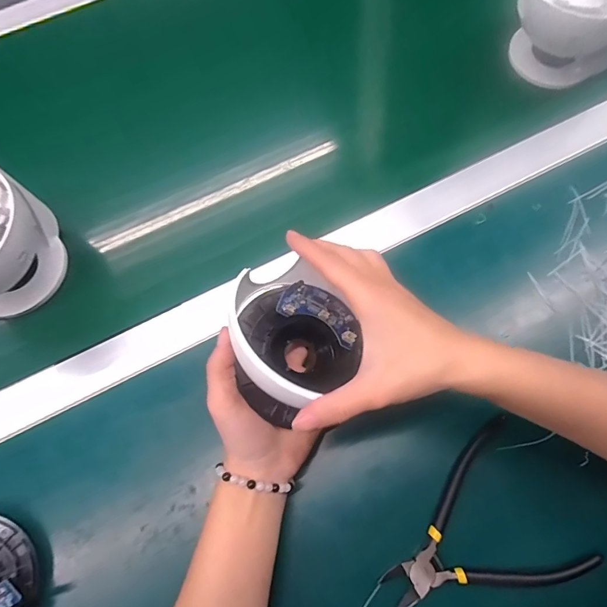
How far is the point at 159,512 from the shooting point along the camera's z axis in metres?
0.310

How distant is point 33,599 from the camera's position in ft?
0.948

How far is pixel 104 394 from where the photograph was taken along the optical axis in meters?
0.341

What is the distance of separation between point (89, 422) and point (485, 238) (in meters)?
0.376

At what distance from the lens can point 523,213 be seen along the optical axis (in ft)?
1.215

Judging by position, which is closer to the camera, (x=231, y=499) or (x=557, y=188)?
(x=231, y=499)

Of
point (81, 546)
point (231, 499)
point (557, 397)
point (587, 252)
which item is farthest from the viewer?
point (587, 252)

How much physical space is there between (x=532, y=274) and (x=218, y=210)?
0.524m

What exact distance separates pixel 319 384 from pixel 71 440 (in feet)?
0.676

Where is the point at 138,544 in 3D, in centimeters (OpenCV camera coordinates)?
(-12.1, 18.2, 30.1)

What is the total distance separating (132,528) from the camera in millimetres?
307

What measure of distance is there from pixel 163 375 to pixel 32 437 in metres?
0.111

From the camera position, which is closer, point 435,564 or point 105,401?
point 435,564

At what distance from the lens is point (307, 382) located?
297 mm

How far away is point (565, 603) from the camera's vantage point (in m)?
0.272

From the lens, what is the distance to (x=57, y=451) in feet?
1.095

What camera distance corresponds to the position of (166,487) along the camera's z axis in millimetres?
315

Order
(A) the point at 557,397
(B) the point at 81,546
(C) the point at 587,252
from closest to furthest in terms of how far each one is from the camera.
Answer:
1. (A) the point at 557,397
2. (B) the point at 81,546
3. (C) the point at 587,252

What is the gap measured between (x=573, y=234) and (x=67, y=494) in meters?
0.483

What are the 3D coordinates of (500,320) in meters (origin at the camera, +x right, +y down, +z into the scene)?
(0.174, 0.016, 0.337)

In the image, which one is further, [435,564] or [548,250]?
[548,250]

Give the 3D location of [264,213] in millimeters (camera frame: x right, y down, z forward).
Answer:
(-66, -163, 784)

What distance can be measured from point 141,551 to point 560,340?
372 millimetres
